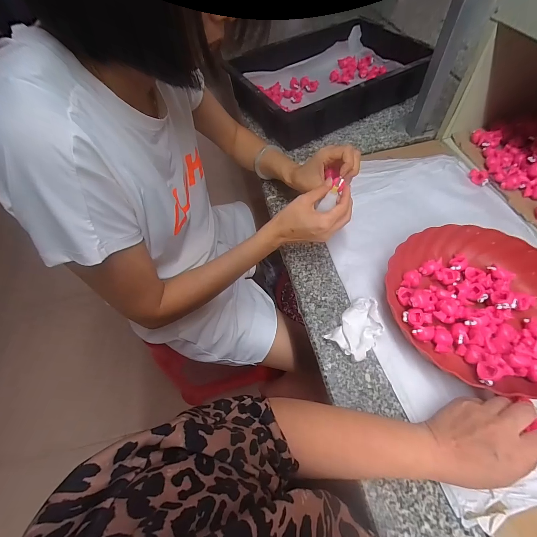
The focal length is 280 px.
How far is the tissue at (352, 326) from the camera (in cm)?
39.9
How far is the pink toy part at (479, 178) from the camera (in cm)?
53.8
